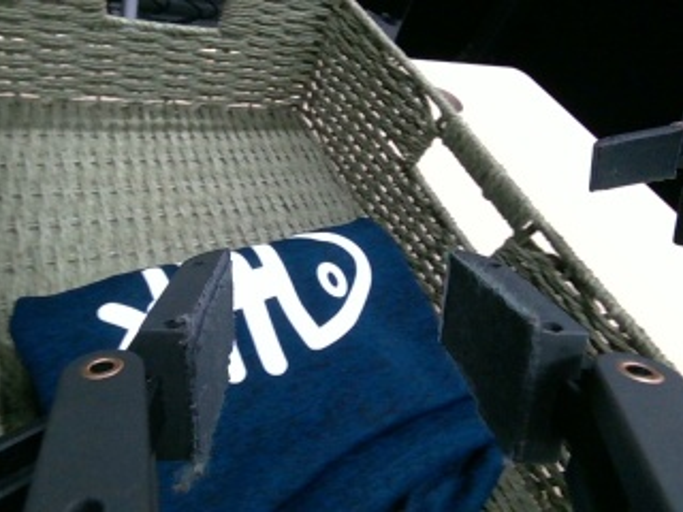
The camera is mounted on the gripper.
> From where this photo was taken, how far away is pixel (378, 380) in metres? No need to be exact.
About 0.23 m
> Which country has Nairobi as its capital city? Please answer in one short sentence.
Nairobi is the capital city of Kenya.
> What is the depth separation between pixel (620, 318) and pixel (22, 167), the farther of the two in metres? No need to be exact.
About 0.05 m
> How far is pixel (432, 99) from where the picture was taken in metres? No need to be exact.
About 0.29 m
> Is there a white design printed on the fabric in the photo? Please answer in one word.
Yes
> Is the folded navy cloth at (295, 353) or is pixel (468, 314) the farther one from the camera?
The folded navy cloth at (295, 353)
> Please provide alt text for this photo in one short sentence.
A robotic gripper is positioned above a navy cloth with a white fish-bone design in a woven basket.
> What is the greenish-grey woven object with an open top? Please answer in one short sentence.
It is a woven basket.
